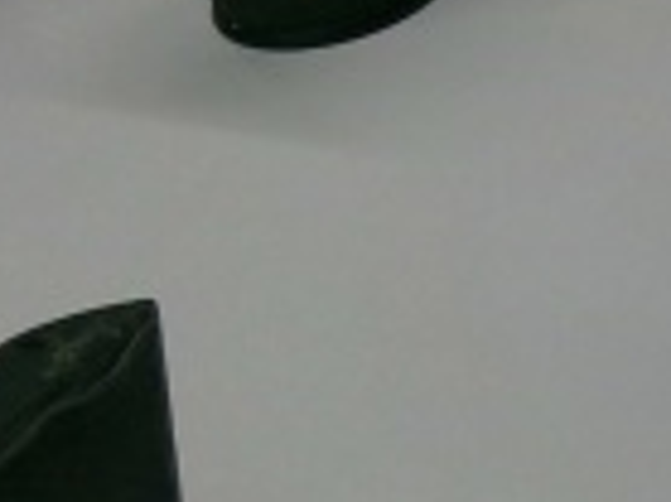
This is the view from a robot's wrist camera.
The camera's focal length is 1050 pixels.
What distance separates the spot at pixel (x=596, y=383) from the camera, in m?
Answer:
0.200 metres
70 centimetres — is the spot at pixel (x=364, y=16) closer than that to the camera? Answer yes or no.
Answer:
yes
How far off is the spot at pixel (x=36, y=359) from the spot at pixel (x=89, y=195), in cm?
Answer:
22.9 centimetres
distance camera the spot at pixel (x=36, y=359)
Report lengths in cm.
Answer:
8.2 centimetres
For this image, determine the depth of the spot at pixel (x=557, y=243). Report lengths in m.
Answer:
0.236 metres
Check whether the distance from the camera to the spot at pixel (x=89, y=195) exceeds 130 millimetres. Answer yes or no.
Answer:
yes
